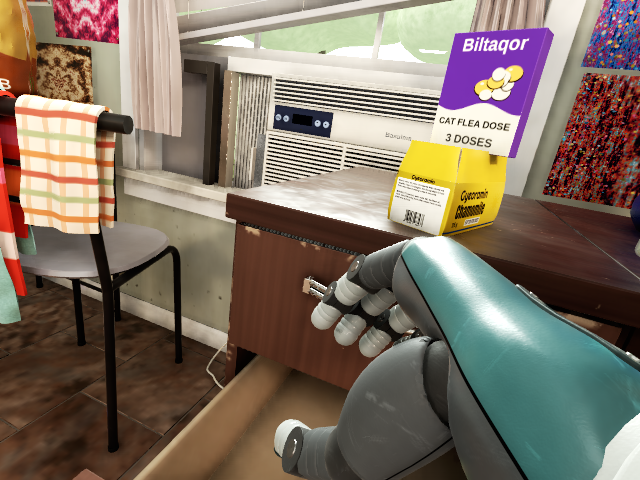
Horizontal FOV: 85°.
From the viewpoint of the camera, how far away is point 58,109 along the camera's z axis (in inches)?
22.42

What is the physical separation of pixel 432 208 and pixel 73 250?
0.837 metres

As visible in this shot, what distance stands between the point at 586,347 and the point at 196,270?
4.100ft

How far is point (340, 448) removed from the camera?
108mm

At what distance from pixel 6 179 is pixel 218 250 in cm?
58.8

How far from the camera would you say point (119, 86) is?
115.0cm

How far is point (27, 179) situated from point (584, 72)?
3.508 ft

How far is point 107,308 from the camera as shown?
0.736m

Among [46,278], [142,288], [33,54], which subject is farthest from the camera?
[46,278]

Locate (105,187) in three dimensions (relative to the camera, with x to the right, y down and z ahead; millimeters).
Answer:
(-393, -96, 643)

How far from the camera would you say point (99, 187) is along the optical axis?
0.647 meters

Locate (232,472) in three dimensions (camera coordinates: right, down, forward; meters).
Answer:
(-0.107, 0.284, 0.428)

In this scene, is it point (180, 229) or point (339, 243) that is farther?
point (180, 229)

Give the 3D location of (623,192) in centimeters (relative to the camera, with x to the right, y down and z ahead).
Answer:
(63.2, -9.9, 73.0)

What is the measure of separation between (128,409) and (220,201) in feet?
2.076

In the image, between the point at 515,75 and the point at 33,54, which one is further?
the point at 33,54

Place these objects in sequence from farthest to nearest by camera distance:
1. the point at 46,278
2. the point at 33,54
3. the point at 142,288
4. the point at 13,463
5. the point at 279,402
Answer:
the point at 46,278, the point at 142,288, the point at 33,54, the point at 13,463, the point at 279,402

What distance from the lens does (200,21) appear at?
102.5cm

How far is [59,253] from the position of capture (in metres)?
0.789

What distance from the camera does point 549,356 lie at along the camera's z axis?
0.230 ft

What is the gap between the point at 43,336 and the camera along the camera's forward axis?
119.0cm

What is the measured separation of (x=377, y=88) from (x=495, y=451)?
858 millimetres

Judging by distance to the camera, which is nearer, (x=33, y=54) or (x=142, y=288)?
(x=33, y=54)
